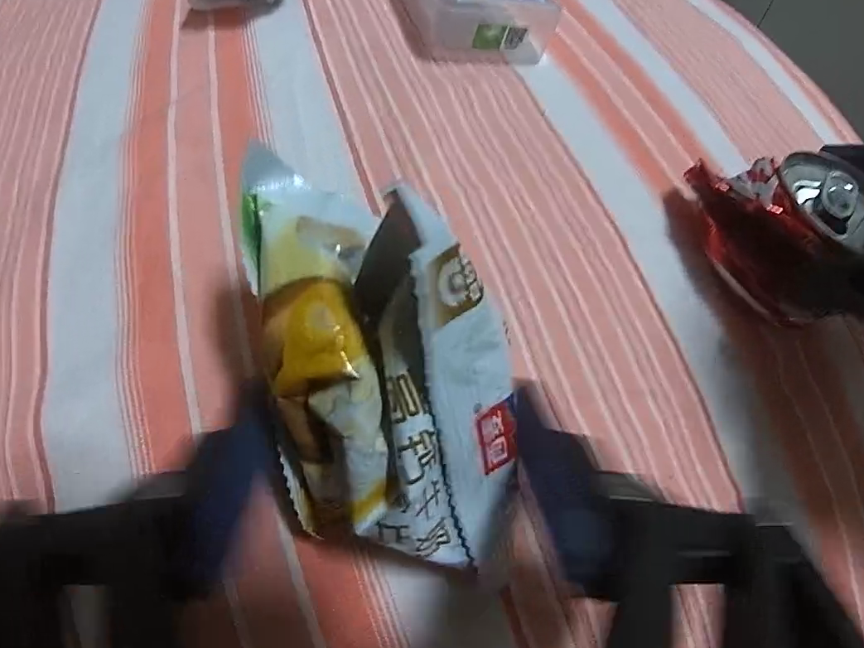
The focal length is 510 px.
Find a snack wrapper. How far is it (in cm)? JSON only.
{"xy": [381, 335], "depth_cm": 9.7}
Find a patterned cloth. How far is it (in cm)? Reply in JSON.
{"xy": [8, 305], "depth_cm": 13.2}
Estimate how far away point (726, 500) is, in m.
0.12
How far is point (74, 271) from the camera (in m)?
0.14
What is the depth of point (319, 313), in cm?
9.6
